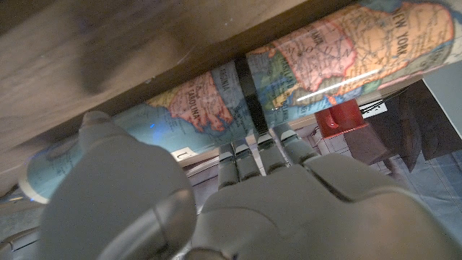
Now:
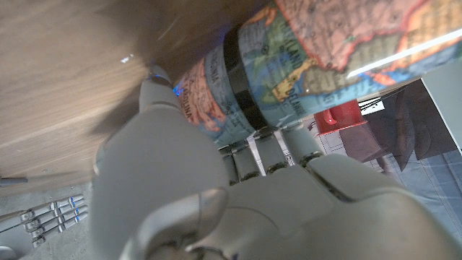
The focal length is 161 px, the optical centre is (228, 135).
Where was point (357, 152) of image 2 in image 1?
[363, 155]
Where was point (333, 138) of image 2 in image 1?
[337, 141]
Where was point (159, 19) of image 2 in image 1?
[180, 48]
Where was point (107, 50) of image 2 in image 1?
[135, 74]
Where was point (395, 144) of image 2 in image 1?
[401, 145]
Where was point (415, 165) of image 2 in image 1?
[424, 165]
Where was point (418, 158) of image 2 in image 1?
[426, 158]
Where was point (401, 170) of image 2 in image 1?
[410, 171]
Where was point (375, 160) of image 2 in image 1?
[381, 162]
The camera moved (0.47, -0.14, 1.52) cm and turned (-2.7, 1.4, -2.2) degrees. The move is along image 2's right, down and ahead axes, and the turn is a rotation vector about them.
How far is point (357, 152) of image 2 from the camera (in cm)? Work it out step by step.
Same point in image 1: (363, 155)
Lens distortion: small
Without the rotation = (363, 155) rotated by (2.7, -1.4, 2.2) degrees = (355, 152)
Parallax in x = 355 - 357 = -2 px, too small to triangulate
Depth by eye ≈ 65.8 cm
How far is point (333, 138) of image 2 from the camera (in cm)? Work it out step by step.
Same point in image 1: (337, 141)
Lens distortion: small
Without the rotation = (337, 141) rotated by (2.7, -1.4, 2.2) degrees = (331, 137)
Parallax in x = 331 - 333 = -2 px, too small to triangulate
Depth by eye ≈ 68.1 cm
